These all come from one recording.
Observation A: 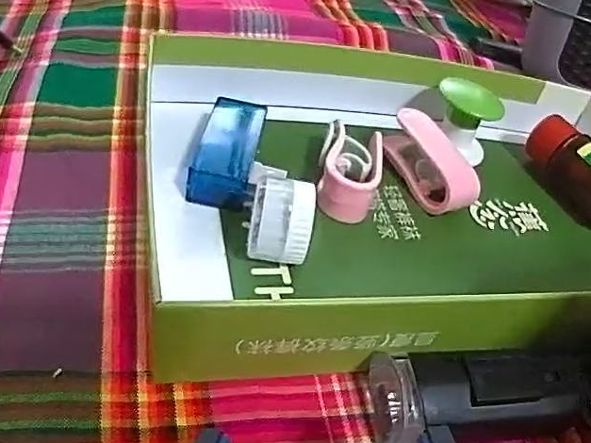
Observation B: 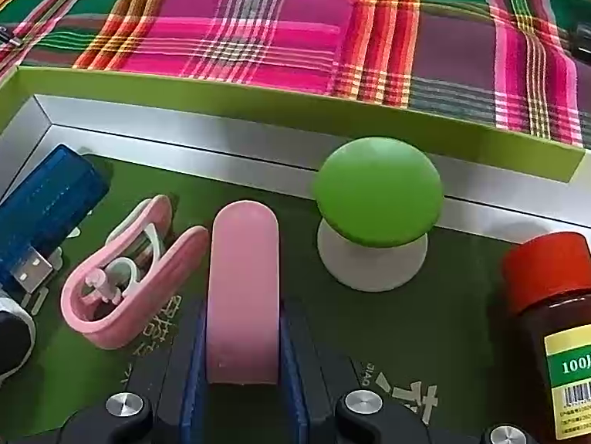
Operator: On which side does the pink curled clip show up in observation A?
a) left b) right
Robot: b
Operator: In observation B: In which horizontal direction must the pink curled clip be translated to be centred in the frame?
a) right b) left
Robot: a
